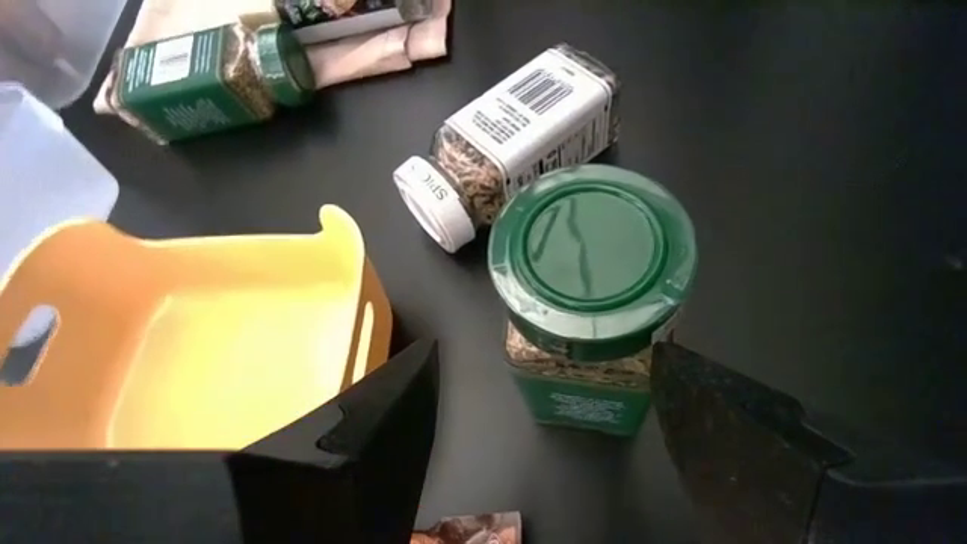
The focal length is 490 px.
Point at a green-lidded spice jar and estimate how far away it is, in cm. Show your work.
Location: (593, 256)
Edges: (493, 281), (678, 311)
Size in pixels = √((678 − 493)² + (311 − 281)²) = 187 px
Actual size ≈ 3.8 cm
Depth = focal length × actual size / size in pixels = 490 × 3.8 / 187 = 10.0 cm
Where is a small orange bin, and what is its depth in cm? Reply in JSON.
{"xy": [219, 330], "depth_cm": 23.5}
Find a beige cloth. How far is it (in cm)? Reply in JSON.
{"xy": [364, 55], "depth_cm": 30.5}
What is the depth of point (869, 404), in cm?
17.9
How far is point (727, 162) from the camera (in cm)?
23.6
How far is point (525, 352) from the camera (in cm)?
12.2
